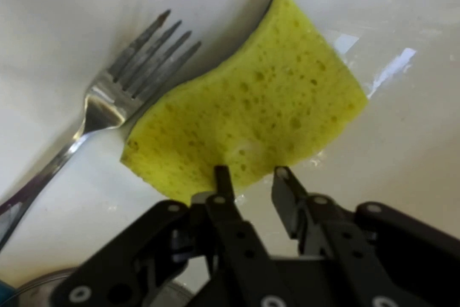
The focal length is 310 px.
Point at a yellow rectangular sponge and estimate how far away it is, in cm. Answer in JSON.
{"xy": [258, 98], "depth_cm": 15.6}
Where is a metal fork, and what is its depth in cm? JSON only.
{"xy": [102, 111], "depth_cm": 17.0}
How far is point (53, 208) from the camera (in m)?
0.199
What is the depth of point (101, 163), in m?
0.187
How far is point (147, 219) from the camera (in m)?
0.112
